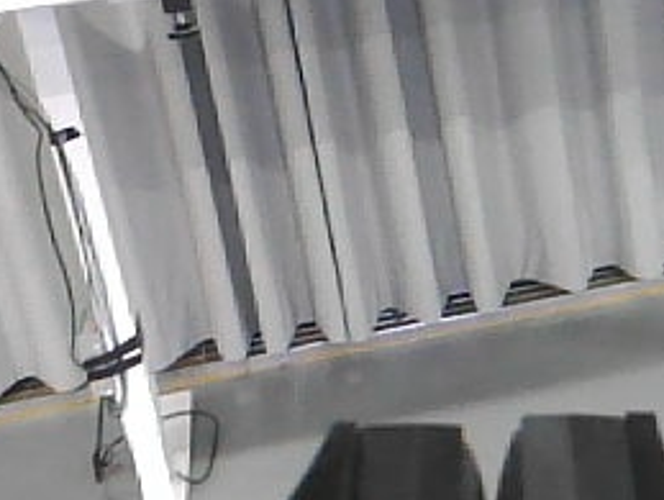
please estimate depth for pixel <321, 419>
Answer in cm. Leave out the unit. 210.3
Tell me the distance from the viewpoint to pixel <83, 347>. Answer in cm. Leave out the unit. 225.5
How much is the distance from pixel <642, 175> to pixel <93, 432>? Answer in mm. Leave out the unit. 1043
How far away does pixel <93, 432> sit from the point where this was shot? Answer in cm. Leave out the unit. 219.2
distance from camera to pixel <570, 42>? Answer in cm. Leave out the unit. 217.4
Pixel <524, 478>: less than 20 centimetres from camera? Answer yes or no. yes
